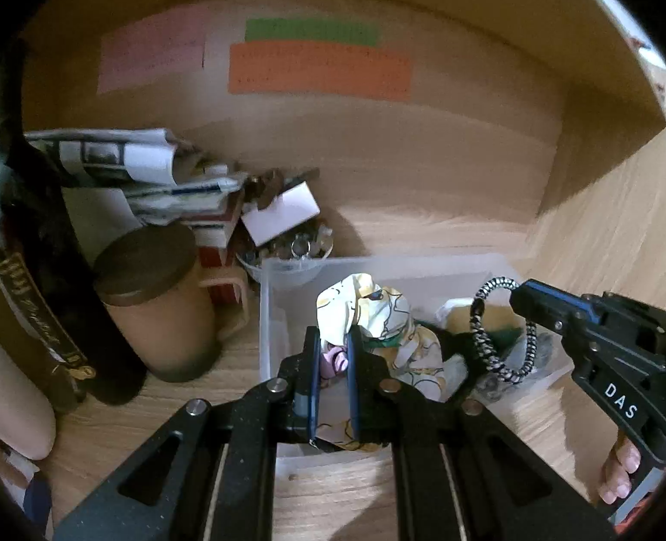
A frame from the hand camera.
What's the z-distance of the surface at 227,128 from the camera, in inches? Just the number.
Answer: 9.6
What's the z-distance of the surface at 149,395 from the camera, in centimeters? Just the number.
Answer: 17.3
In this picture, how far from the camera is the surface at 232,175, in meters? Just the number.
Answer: 0.223
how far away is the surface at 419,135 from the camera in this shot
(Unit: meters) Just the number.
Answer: 0.284
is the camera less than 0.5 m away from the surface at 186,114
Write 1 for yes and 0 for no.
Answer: 1
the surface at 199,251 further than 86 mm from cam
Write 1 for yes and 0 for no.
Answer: 1
